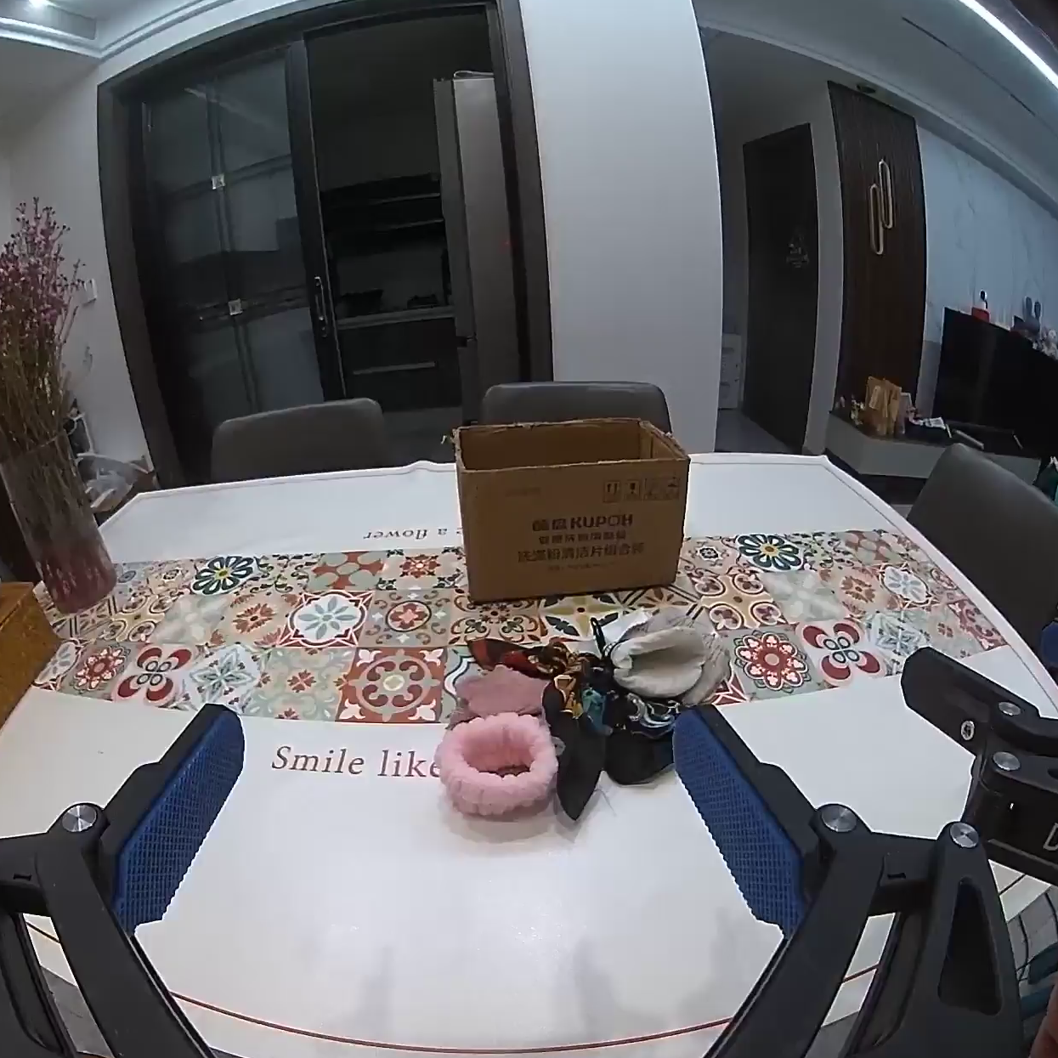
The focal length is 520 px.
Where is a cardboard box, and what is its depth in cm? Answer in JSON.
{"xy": [579, 506], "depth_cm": 49.7}
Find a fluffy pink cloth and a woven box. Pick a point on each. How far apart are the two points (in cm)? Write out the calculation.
Fluffy pink cloth: pixel (499, 762), depth ≈ 35.7 cm
Woven box: pixel (18, 659), depth ≈ 46.0 cm
Gap in the image plane ≈ 56.6 cm
Depth gap = 46.0 − 35.7 = 10.3 cm
Straight-line distance = √(gap in the image plane² + depth gap²) = √(56.6² + 10.3²) = 57.5 cm
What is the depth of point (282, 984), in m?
0.23
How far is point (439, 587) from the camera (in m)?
0.59
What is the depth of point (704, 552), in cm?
60.6
